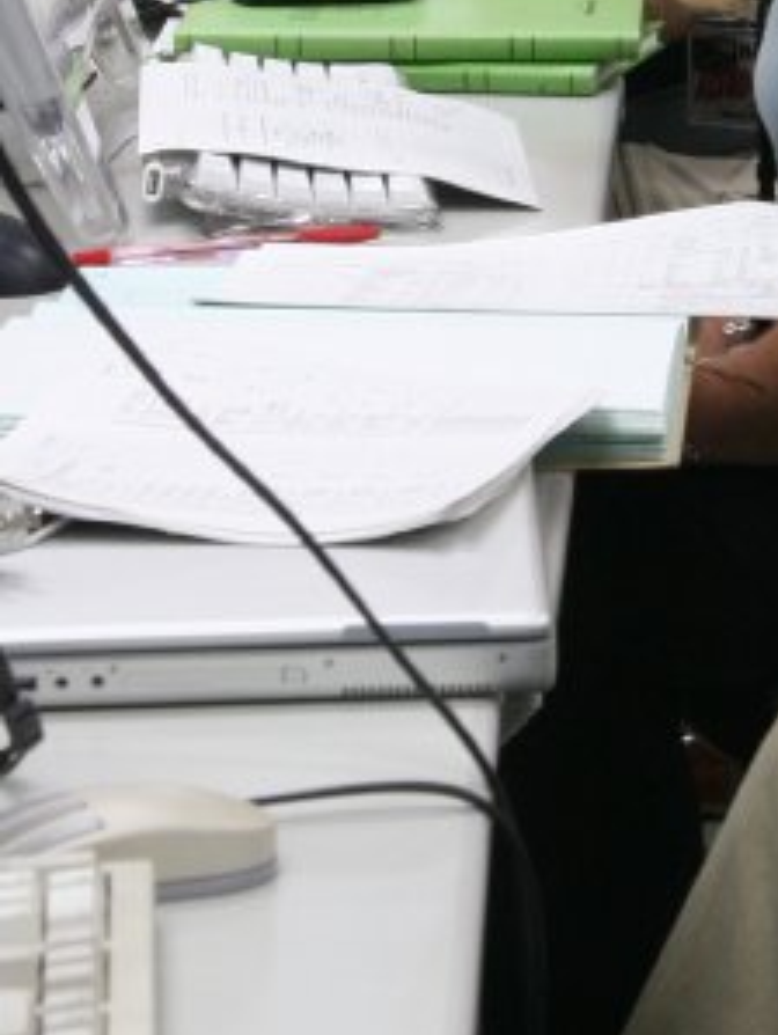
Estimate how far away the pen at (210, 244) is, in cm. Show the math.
Edges: (76, 260), (381, 226)
Actual size across the line of sight ≈ 14.9 cm
Apparent size = √((381 − 76)² + (260 − 226)²) = 307 px
Focal length ≈ 8020 px
Depth = focal length × actual size ÷ apparent size = 8020 × 14.9 ÷ 307 = 389.2 cm
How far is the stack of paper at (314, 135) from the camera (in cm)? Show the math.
Edges: (138, 93), (525, 148)
Actual size across the line of sight ≈ 19.8 cm
Apparent size = √((525 − 138)² + (148 − 93)²) = 391 px
Depth = focal length × actual size ÷ apparent size = 8020 × 19.8 ÷ 391 = 406.1 cm
